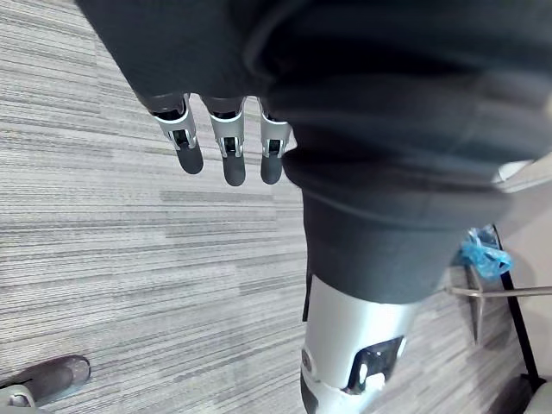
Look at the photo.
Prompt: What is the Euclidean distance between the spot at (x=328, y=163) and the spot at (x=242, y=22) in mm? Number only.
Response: 35

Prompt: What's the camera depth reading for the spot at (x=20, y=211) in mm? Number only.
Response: 474

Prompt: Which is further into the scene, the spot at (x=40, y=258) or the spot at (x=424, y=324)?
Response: spot at (x=424, y=324)

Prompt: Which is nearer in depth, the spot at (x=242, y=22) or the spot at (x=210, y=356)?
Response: spot at (x=242, y=22)

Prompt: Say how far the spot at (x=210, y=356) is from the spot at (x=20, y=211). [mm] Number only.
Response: 473

